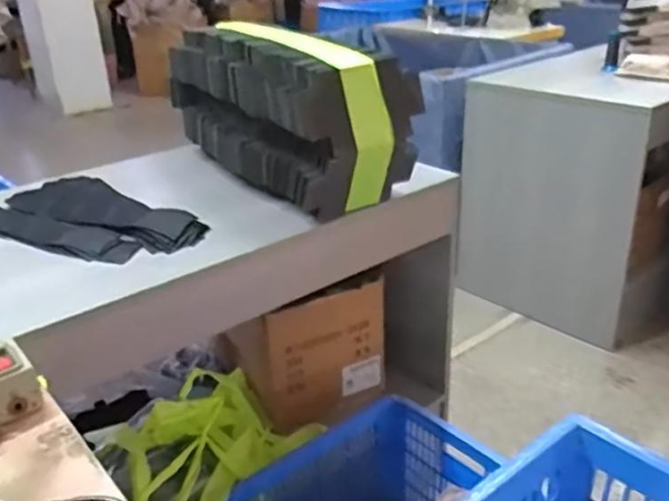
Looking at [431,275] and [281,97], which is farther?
[431,275]

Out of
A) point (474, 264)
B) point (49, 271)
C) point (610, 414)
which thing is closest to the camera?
point (49, 271)

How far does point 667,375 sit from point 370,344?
91.1 cm

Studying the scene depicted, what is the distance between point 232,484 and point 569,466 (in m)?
0.56

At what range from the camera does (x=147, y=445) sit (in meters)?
1.14

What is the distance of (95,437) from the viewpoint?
1.13 m

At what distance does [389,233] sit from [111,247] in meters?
0.50

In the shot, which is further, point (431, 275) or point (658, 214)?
point (658, 214)

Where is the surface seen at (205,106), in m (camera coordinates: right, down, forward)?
(-0.260, -0.291, 1.338)

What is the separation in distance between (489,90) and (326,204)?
1.13 meters

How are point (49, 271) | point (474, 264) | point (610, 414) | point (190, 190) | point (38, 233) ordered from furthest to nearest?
point (474, 264), point (610, 414), point (190, 190), point (38, 233), point (49, 271)

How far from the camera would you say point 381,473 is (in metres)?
1.35

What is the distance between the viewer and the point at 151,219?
3.627ft

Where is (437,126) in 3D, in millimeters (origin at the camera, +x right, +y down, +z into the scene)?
(338, -406, 2177)

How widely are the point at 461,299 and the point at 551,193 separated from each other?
1.517 feet

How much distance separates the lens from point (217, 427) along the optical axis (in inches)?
48.84

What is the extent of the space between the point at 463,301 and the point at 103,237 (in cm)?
139.3

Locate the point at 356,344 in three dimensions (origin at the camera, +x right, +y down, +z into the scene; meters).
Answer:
(0.048, 0.201, 1.413)

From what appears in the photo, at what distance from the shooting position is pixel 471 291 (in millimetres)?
2195

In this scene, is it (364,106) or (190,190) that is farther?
(190,190)

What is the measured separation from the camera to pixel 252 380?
1.41 m

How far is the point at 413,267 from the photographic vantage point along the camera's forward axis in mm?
1391

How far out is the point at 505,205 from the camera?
2060 mm
